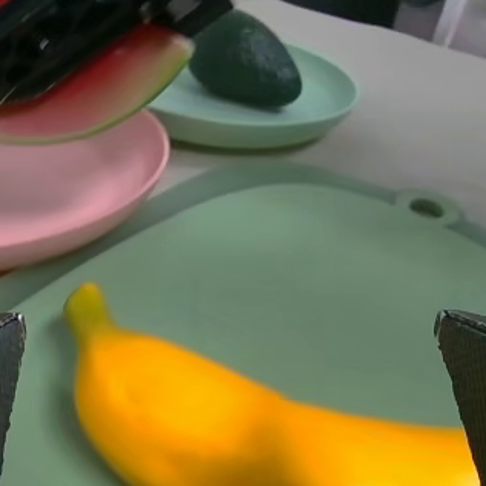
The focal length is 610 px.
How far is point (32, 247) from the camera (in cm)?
23.6
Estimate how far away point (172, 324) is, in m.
0.227
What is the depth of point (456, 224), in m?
0.315
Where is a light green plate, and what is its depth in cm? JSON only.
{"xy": [295, 273], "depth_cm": 26.3}
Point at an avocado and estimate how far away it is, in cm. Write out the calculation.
Pixel: (241, 62)
Edges: (218, 95), (276, 37)
Apparent size = √((276 − 218)² + (95 − 37)²) = 82 px
True size ≈ 5.4 cm
Distance from the camera = focal length × true size ÷ apparent size = 610 × 5.4 ÷ 82 = 40.2 cm
